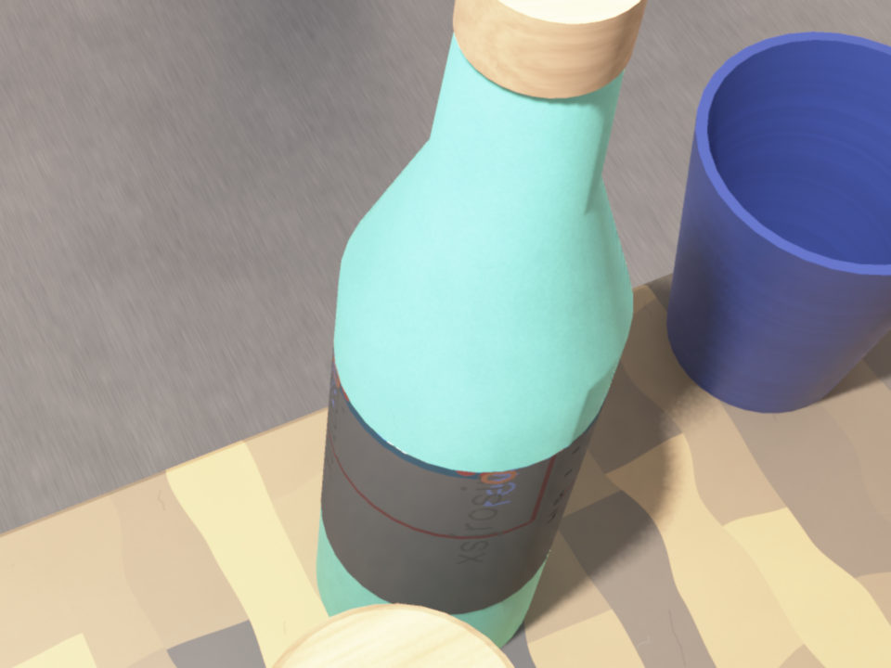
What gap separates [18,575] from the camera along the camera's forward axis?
16.99 inches

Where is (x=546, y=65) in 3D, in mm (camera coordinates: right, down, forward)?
(16, -41, 250)

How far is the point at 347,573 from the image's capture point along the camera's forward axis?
0.40m

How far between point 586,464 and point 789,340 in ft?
0.23

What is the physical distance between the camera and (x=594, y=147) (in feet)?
0.90

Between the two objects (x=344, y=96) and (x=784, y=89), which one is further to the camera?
(x=344, y=96)

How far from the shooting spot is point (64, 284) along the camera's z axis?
125.9cm

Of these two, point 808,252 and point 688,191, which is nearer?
point 808,252

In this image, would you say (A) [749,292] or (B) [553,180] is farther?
(A) [749,292]

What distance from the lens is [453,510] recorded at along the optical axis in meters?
0.35

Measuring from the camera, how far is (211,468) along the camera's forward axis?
454 millimetres

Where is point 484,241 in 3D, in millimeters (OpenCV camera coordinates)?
(7, -16, 288)

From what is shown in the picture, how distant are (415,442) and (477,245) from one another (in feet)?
0.18

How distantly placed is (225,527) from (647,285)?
0.15 meters

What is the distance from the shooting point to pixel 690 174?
1.414 ft

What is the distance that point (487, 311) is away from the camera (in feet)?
0.97

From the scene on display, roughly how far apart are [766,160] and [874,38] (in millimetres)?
1083

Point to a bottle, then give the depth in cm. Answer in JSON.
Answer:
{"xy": [480, 323], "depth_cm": 29.9}
